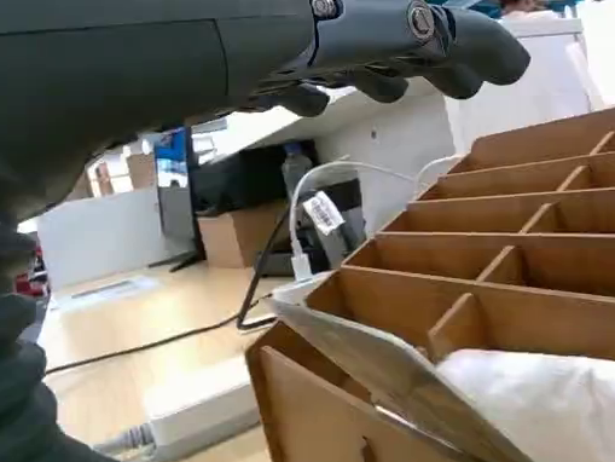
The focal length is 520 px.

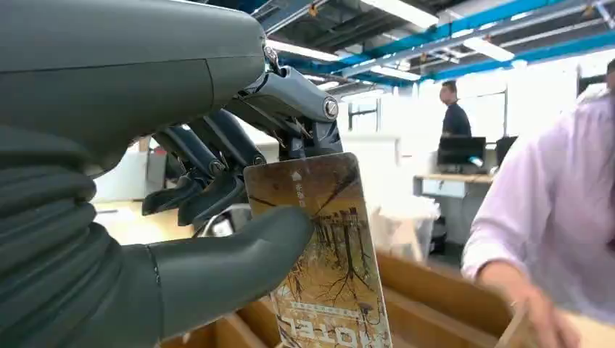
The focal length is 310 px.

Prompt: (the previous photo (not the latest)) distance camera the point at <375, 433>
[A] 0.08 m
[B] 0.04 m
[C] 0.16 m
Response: C

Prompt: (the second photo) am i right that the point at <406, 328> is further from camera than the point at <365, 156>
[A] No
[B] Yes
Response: A

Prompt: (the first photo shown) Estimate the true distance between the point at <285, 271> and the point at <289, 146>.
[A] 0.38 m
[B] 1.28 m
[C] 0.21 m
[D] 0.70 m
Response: A

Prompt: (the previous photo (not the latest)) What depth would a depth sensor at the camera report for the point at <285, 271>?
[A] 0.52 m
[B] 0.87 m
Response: B

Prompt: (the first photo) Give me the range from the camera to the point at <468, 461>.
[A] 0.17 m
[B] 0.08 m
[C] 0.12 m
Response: C

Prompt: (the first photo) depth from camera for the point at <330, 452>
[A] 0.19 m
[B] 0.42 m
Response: A

